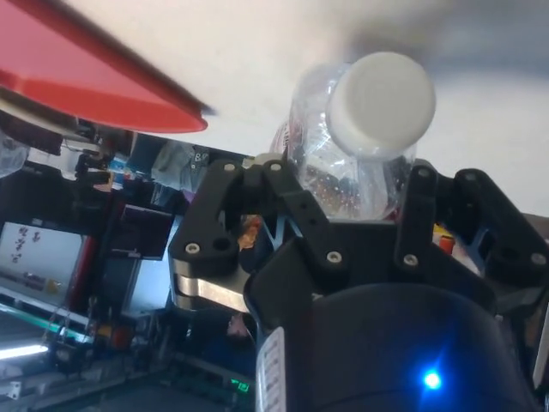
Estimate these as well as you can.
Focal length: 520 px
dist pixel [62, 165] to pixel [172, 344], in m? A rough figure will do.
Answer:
2.79
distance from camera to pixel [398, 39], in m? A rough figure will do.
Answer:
0.24
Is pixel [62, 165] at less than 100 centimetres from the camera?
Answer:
Nope
